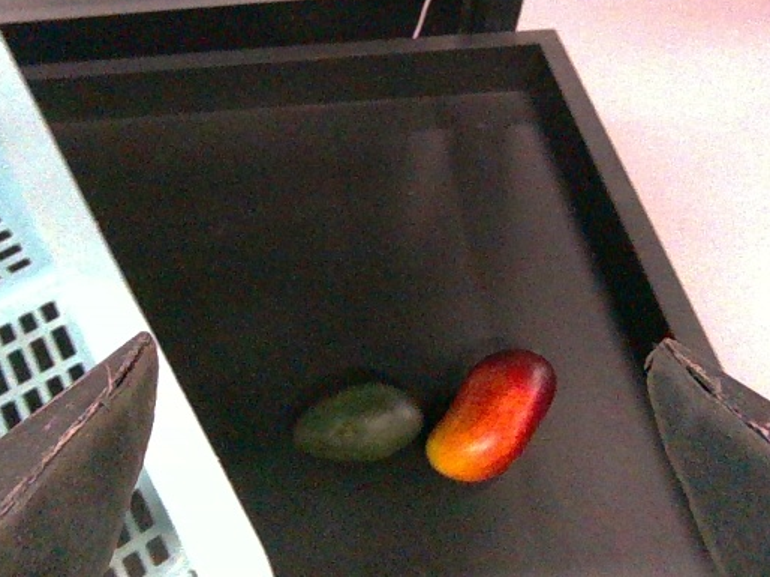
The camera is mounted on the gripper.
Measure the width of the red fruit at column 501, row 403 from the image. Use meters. About 0.06 meters.
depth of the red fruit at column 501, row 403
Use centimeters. About 45 centimeters.
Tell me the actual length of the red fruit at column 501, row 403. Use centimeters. About 11 centimeters.
